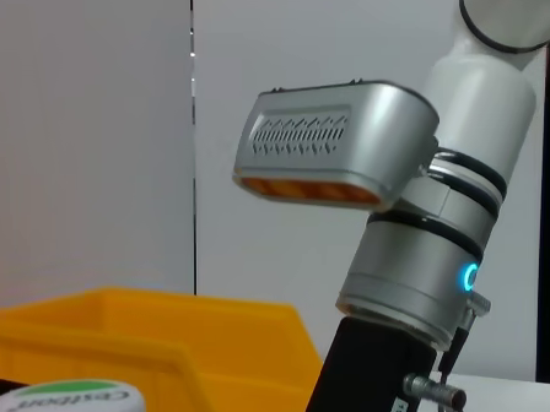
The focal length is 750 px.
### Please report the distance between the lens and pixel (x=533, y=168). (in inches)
31.4 in

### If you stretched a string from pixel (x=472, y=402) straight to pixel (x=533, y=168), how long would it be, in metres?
0.261 m

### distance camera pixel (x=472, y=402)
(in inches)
28.3 in

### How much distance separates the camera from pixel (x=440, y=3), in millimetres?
815 mm

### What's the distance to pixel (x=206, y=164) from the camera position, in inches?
36.1 in

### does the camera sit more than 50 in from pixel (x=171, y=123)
Nope

